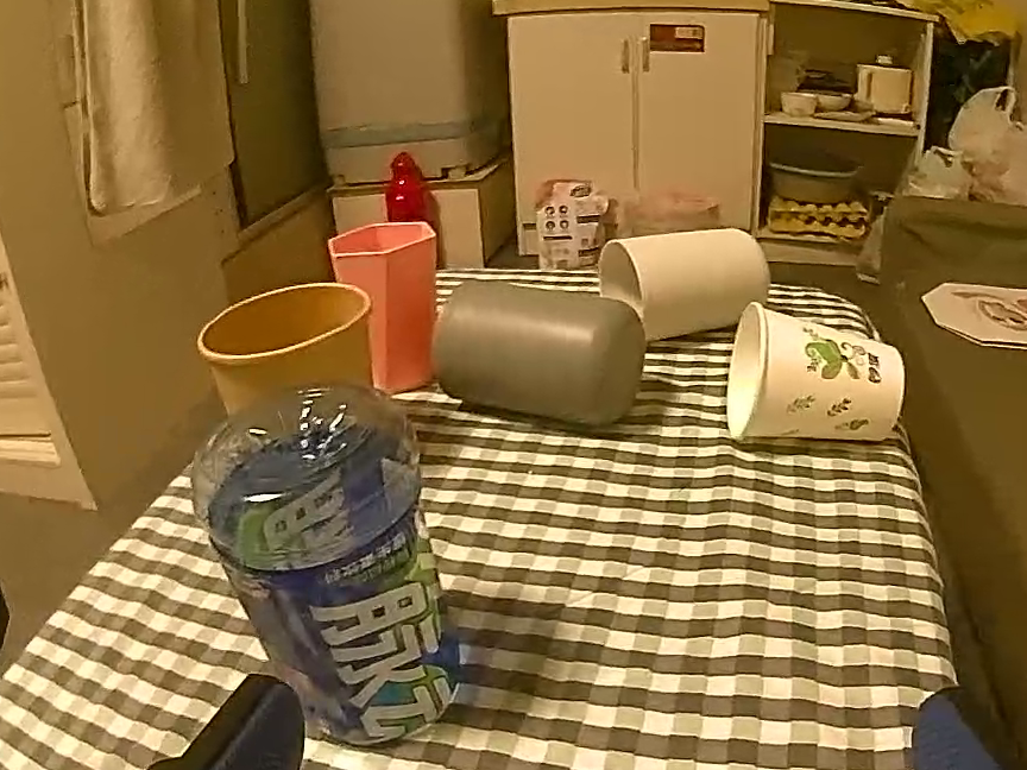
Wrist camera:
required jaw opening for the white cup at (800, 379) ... 57 mm
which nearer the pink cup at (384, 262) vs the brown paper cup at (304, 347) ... the brown paper cup
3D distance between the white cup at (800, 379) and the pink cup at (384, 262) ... 234 mm
